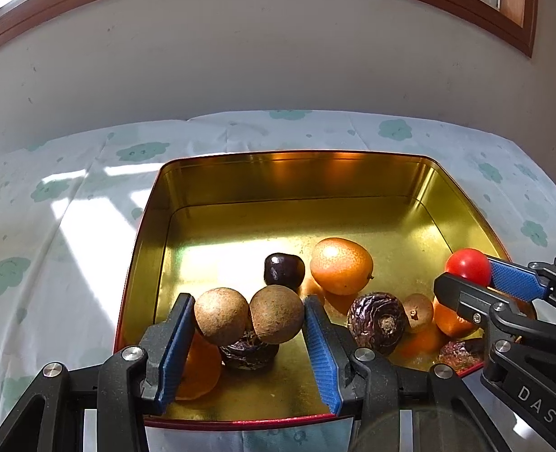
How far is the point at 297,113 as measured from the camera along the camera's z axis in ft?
1.203

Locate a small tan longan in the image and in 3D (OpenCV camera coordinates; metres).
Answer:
(417, 313), at (0.087, 0.052, 0.149)

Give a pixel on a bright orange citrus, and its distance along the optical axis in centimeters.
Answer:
(340,265), 16.1 centimeters

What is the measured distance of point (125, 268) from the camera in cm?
18.3

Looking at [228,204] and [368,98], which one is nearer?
[228,204]

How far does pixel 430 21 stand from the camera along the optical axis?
1.250 ft

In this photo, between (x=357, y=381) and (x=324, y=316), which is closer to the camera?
(x=357, y=381)

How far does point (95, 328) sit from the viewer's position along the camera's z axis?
14.6 centimetres

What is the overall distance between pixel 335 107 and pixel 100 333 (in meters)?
0.526

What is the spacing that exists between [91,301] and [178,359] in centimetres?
12.8

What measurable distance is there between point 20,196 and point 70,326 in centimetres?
22.9

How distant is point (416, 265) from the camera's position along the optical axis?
199 mm

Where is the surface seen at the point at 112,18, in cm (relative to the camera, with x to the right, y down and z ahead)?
(-27.4, -36.8, 31.7)

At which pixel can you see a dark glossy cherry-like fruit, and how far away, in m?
[282,268], 0.167 m

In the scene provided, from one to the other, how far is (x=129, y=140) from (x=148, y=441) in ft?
1.115

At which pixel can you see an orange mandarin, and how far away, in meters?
(199, 369), 0.118 meters

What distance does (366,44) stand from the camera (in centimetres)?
42.0

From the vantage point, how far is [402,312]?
0.474 feet

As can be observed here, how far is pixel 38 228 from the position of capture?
0.662ft

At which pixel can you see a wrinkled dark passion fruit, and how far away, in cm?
(248, 351), 12.8 cm

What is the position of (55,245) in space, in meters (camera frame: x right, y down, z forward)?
(-0.199, 0.017, 0.190)

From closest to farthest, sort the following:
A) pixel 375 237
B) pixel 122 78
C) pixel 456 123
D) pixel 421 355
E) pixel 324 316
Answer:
pixel 324 316
pixel 421 355
pixel 375 237
pixel 122 78
pixel 456 123
